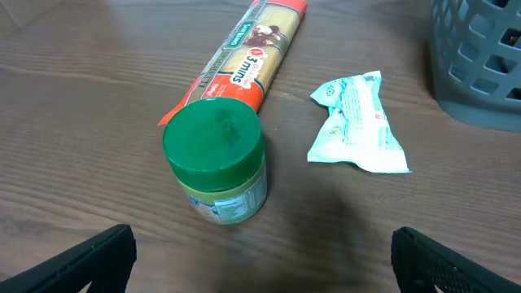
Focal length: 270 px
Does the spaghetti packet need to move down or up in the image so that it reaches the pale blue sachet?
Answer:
Down.
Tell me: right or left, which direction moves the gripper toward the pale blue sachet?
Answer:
Right.
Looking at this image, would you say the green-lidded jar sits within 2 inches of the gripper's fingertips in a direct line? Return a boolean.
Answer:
False
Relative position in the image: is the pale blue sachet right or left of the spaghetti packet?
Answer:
Right.
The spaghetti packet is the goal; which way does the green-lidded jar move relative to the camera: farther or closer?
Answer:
Farther.
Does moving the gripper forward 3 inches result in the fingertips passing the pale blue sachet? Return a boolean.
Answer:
False
